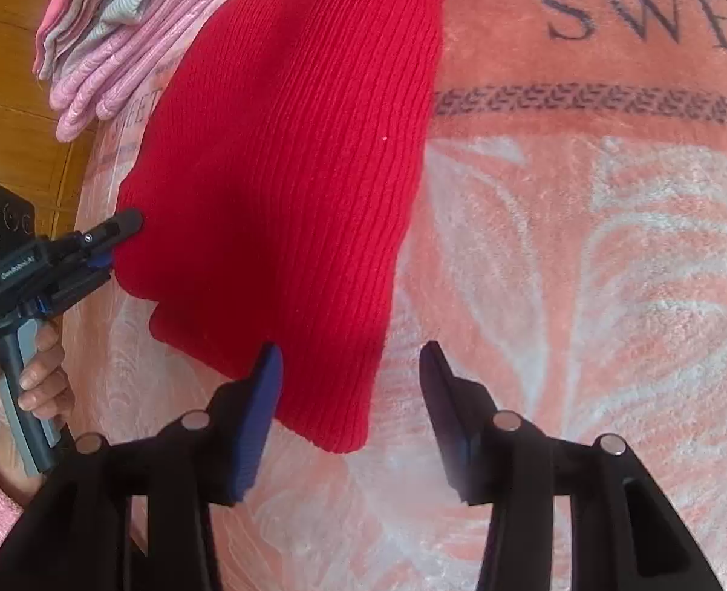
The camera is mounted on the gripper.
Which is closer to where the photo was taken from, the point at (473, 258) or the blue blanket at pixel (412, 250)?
I can't spot any blue blanket.

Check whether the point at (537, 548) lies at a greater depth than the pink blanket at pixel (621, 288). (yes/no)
no

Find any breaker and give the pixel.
I can't see the breaker here.

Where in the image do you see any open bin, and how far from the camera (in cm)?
I'd need a view that shows the open bin, and this one doesn't.

